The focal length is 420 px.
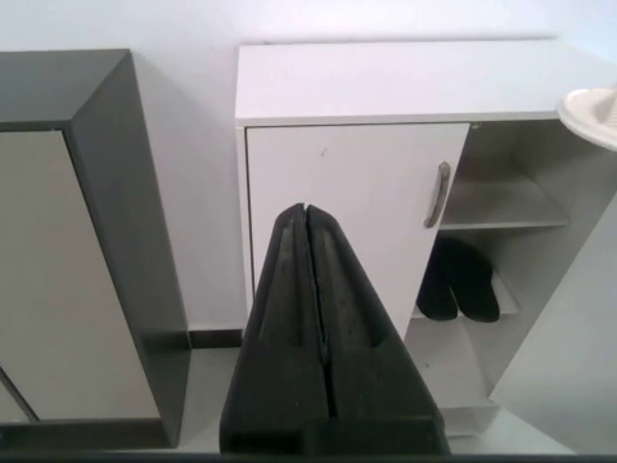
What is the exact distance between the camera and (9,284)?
1.786ft

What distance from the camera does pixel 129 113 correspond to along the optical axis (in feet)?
1.990

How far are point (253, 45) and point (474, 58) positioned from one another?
313 millimetres

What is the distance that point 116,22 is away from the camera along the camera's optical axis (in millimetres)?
602

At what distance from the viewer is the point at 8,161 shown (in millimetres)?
431

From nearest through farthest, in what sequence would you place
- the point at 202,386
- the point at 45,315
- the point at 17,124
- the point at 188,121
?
the point at 17,124, the point at 45,315, the point at 188,121, the point at 202,386

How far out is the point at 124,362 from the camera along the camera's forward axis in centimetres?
67.6

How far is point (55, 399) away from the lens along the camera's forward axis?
2.418 feet

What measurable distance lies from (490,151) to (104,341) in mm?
732

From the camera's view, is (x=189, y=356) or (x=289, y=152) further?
(x=189, y=356)

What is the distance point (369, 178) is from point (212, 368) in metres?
0.757

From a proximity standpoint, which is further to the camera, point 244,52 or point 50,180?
point 244,52

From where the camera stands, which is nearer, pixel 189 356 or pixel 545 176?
pixel 545 176

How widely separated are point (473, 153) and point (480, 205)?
162mm

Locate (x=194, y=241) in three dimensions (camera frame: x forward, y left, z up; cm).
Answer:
(87.5, 23.7, -1.9)

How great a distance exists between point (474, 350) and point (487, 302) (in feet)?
0.708

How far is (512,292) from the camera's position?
0.811 metres

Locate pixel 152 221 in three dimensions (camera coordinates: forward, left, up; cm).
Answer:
(72.3, 27.1, 1.7)

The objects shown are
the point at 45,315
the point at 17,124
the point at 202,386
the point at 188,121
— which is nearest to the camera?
the point at 17,124

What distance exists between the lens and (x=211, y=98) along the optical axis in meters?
0.689

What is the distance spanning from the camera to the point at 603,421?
758 mm

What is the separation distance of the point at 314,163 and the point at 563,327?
50.4 centimetres

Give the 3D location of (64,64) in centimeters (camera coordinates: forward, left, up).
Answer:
(55.4, 32.7, 22.3)
